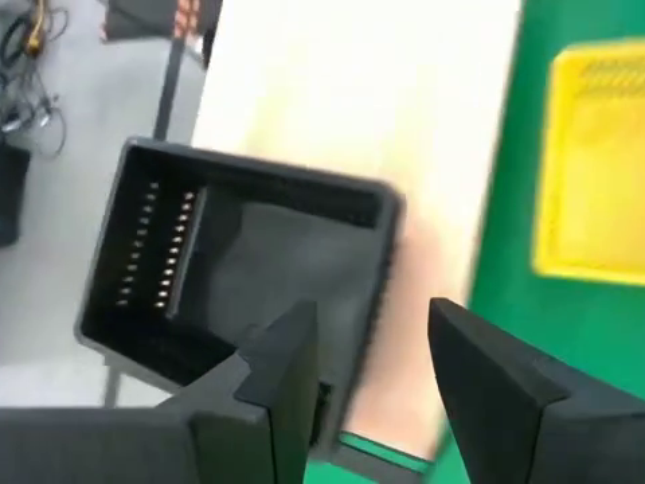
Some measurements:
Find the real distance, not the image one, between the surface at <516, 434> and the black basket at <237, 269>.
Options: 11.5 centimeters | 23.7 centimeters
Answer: 23.7 centimeters
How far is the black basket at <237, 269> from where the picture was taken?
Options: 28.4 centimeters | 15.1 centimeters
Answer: 28.4 centimeters
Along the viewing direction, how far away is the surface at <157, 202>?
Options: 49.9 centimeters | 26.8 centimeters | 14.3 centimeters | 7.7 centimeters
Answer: 26.8 centimeters
